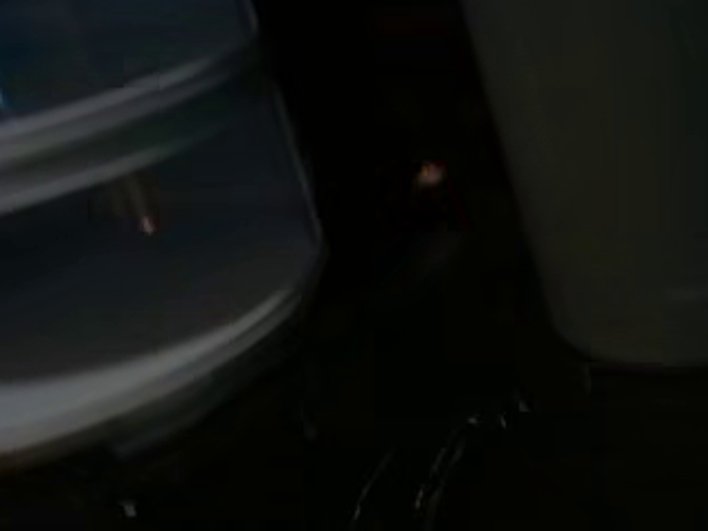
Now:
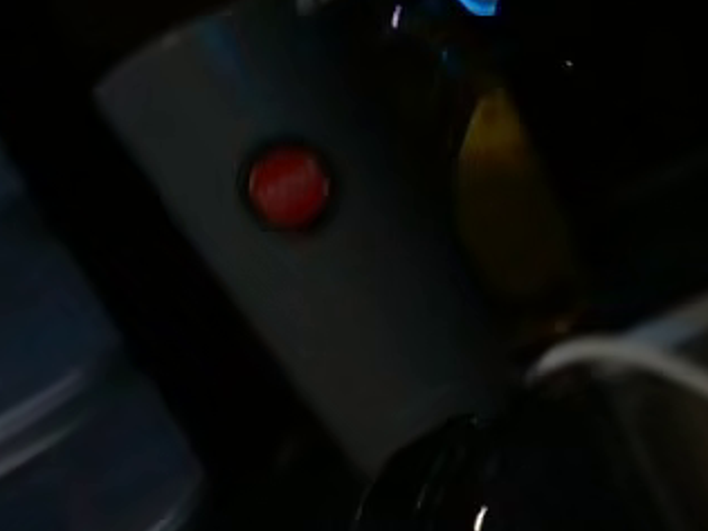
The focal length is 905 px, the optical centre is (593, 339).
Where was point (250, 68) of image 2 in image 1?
out of view
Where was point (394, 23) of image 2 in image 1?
out of view
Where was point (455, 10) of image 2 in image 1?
out of view
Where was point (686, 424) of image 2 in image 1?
out of view
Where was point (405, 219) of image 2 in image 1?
out of view
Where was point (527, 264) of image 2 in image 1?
out of view
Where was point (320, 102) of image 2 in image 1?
out of view
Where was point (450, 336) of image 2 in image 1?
out of view
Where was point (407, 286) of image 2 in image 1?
out of view
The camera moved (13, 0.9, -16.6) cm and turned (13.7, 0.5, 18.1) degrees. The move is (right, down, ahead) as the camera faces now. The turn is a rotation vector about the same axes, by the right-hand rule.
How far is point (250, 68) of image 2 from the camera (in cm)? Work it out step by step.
In image 1: out of view, so can't triangulate
Estimated depth ≈ 42.2 cm
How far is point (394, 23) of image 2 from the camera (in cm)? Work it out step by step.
In image 1: out of view, so can't triangulate
Estimated depth ≈ 55.6 cm
